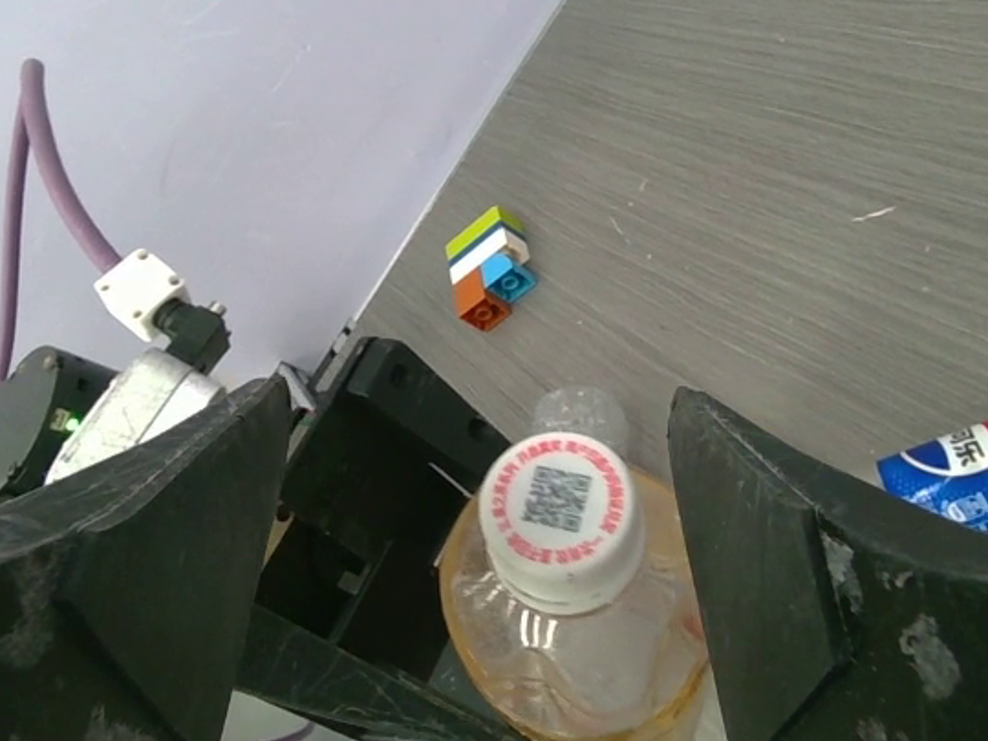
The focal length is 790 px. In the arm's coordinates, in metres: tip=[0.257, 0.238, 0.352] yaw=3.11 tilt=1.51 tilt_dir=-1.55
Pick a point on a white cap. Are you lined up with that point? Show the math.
White cap: at (555, 502)
Going straight down, the gripper lands at: (975, 665)
Gap right in the picture: about 0.007 m (measured parallel to the ground, though from here the point appears left of the landing spot)
Gap up in the picture: about -0.018 m (measured parallel to the ground, though from here the point appears above the landing spot)
Picture right, in the arm's axes = (cos(yaw), sin(yaw)) = (cos(3.11), sin(3.11)) = (-1.000, 0.032)
Picture up, in the arm's axes = (-sin(yaw), cos(yaw)) = (-0.032, -1.000)
Move = gap right * picture right + gap up * picture up = 0.007 * (-1.000, 0.032) + (-0.018) * (-0.032, -1.000) = (-0.006, 0.018) m
Goal = tip + move = (0.257, 0.238) + (-0.006, 0.018) = (0.251, 0.256) m
Length of the move = sqrt((-0.006)^2 + 0.018^2) = 0.019 m
Lined up (within 0.02 m)? 0.019 < 0.02, so yes
